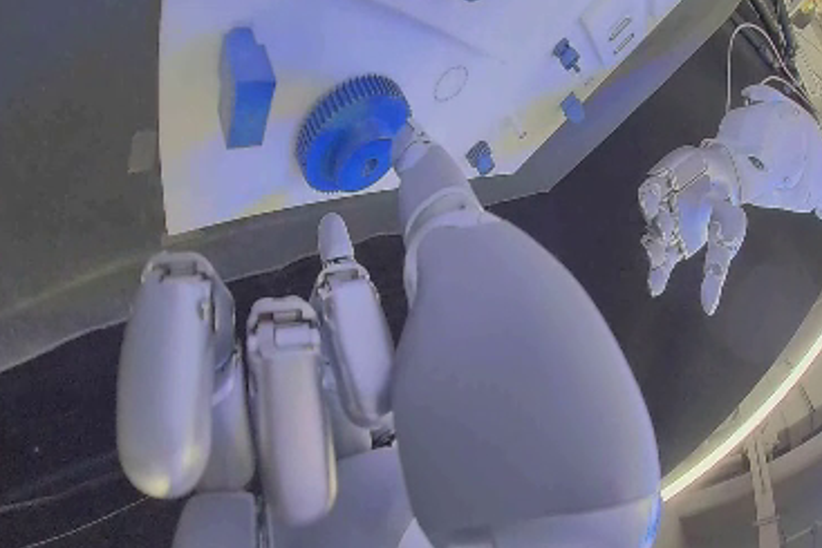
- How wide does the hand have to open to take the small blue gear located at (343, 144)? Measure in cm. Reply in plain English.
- In reality, the small blue gear located at (343, 144) is 5.3 cm wide.
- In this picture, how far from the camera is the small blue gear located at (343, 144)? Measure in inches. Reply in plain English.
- The distance between the lens and the small blue gear located at (343, 144) is 4.9 in.
